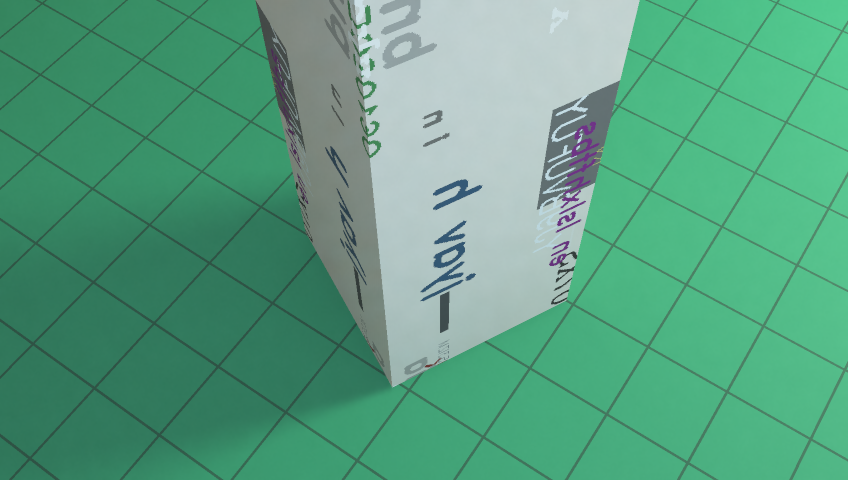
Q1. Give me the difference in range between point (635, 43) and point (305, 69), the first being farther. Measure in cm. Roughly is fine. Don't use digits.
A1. Sixteen centimetres.

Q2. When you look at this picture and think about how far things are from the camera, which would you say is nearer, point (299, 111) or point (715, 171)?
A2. Point (299, 111).

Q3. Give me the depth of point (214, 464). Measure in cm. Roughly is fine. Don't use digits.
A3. Thirty centimetres.

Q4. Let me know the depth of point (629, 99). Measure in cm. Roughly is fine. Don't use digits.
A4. Thirty-eight centimetres.

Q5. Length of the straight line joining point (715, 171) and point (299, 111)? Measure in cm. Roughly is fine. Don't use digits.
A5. Seventeen centimetres.

